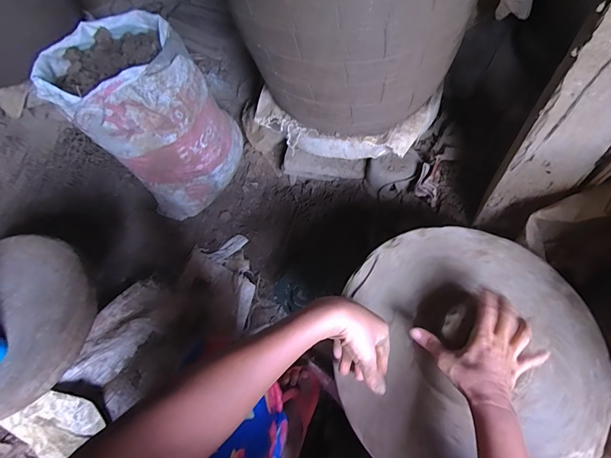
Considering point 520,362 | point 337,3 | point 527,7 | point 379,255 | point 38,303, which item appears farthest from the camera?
point 527,7

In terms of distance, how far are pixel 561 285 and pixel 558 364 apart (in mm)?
113

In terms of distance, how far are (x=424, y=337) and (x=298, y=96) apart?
1.500ft

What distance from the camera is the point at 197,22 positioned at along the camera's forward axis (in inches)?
50.44

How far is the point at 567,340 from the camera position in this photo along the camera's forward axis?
17.82 inches

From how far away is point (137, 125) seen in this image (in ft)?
2.44

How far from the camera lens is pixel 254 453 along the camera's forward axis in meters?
0.38

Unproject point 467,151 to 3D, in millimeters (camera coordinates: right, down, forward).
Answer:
(374, -178, 786)

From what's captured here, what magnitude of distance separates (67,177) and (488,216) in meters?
1.14

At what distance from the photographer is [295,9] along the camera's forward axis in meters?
0.46

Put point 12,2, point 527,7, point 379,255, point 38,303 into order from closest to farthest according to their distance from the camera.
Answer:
point 379,255
point 38,303
point 527,7
point 12,2

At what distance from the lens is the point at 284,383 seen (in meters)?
0.72

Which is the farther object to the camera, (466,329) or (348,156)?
(348,156)

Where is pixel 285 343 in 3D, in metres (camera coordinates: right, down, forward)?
(-0.017, 0.108, 0.341)

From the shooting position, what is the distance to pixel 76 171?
1.09m

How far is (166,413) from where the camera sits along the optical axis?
0.30 meters

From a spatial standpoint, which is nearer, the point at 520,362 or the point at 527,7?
the point at 520,362

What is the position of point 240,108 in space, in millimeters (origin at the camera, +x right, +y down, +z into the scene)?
(-192, -367, 1090)

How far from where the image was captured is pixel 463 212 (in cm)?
72.9

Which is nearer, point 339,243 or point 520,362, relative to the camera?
point 520,362

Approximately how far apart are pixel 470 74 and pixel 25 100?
114.6 centimetres

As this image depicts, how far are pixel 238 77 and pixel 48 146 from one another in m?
0.60

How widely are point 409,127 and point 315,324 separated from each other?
0.49 metres
